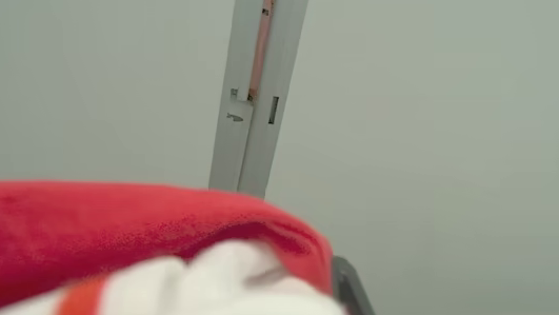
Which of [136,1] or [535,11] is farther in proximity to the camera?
[535,11]

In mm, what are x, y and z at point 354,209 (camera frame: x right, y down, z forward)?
(107, 74, 729)

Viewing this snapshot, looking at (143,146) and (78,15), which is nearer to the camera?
(78,15)

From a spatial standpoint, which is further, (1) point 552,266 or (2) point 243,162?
(1) point 552,266

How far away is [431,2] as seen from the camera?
2.119ft

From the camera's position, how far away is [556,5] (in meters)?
0.691

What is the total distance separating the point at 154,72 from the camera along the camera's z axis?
0.593m

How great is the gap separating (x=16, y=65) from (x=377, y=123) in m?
0.425

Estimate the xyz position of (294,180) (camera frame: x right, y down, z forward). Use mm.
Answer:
(20, 32, 689)

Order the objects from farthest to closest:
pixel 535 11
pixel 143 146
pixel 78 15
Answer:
pixel 535 11, pixel 143 146, pixel 78 15

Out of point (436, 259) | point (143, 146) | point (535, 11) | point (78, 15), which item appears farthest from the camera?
point (436, 259)

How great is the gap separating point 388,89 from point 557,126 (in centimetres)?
29.5

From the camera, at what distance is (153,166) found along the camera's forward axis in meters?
0.630

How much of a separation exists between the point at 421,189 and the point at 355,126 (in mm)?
151

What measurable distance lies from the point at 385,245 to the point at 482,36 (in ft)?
1.044

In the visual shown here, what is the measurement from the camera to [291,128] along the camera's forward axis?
26.05 inches

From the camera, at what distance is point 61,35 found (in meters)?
0.552

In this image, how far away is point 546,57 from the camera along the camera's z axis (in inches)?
28.24

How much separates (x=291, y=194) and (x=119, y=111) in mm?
240

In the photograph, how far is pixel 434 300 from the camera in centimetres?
83.8

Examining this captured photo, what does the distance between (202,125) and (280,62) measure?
0.119 meters

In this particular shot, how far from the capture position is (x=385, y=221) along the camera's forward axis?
751 millimetres

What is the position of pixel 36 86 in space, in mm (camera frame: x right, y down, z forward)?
(-255, -72, 563)
